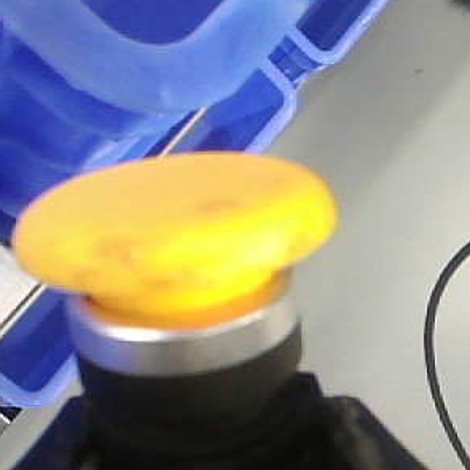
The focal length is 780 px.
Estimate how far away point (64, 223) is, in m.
0.099
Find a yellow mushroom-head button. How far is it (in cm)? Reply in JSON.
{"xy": [176, 236], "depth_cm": 9.2}
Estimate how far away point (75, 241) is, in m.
0.096
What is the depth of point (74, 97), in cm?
17.8
